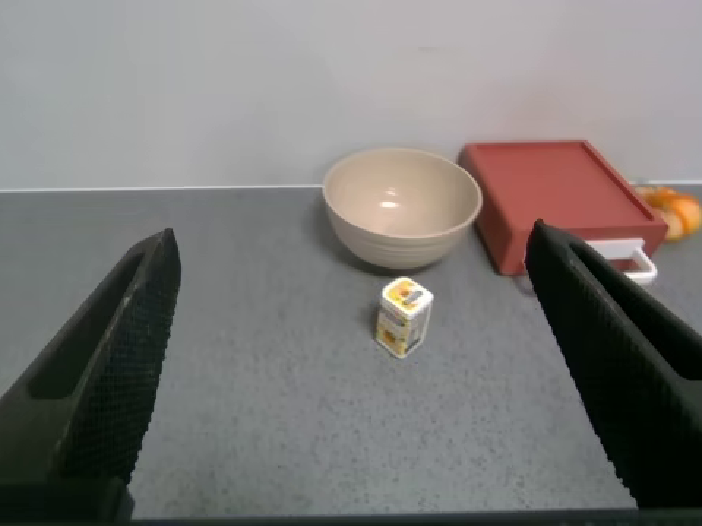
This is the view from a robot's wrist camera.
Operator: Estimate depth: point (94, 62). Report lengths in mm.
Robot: 611 mm
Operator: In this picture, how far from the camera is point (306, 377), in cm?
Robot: 50.6 cm
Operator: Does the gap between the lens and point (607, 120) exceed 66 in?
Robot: nope
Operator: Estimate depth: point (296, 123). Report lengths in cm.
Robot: 69.6 cm
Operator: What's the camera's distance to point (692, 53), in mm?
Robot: 679 mm
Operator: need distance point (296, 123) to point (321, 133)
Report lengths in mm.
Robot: 41 mm
